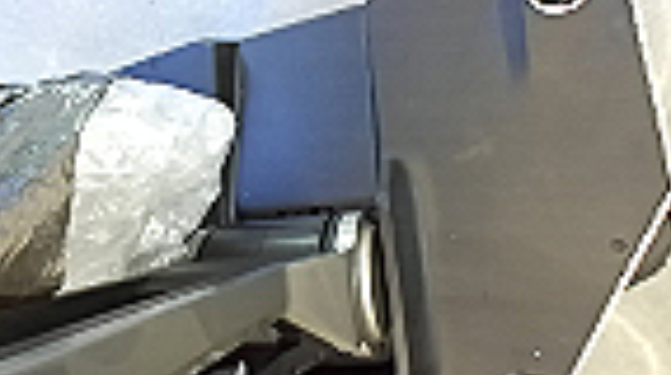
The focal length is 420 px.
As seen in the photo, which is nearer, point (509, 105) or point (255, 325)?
point (255, 325)

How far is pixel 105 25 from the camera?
0.808 m

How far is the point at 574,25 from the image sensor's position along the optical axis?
0.377 metres

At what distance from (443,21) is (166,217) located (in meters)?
0.309

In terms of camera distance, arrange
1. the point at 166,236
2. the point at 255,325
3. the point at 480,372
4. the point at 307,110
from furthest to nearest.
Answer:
the point at 307,110 > the point at 480,372 > the point at 166,236 > the point at 255,325

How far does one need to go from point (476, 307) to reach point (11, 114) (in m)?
0.389

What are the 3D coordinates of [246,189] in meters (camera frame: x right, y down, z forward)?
(-0.118, 0.003, 0.559)

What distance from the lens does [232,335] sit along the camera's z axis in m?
0.200

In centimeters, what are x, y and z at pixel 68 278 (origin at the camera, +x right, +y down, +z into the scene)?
(-16.8, 5.7, 25.8)

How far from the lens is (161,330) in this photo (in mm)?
164

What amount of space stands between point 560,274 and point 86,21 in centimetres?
91.5

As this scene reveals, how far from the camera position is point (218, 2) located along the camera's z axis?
0.683 m

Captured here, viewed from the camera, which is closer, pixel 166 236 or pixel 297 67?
pixel 166 236

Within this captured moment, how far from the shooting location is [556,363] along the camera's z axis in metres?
0.373

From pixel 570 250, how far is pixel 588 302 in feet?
0.149

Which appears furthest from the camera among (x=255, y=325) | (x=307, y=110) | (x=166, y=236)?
(x=307, y=110)

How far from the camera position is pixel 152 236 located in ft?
1.064

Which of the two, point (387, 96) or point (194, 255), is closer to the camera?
point (194, 255)

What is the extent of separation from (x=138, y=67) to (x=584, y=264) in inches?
24.42

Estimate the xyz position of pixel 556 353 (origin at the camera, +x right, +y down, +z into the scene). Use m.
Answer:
(0.191, 0.145, 0.374)

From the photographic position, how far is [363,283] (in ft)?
1.126

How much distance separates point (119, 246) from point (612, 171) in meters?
0.395

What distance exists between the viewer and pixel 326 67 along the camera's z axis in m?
0.529
